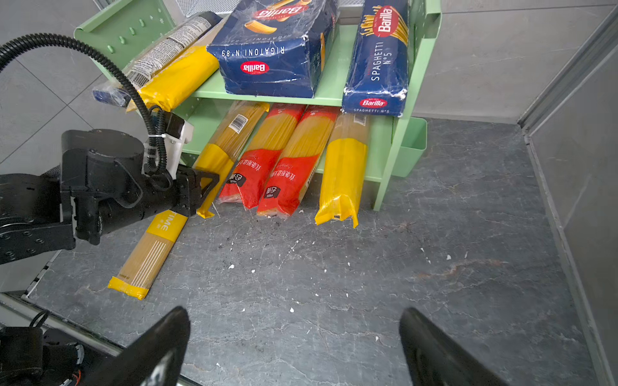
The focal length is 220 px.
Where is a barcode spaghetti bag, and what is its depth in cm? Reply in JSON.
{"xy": [293, 173], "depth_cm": 38.0}
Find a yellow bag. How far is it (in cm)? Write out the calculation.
Position in the image: (346, 150)
Edges: (324, 167), (364, 173)
Span in the image = √((364 − 324)² + (173 − 167)²) = 40 px
Actual span ≈ 6.9 cm
Distance = focal length × actual span / span in the image = 220 × 6.9 / 40 = 38.0 cm
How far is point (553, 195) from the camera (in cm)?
46.8
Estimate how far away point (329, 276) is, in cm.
44.2
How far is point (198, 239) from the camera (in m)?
0.526
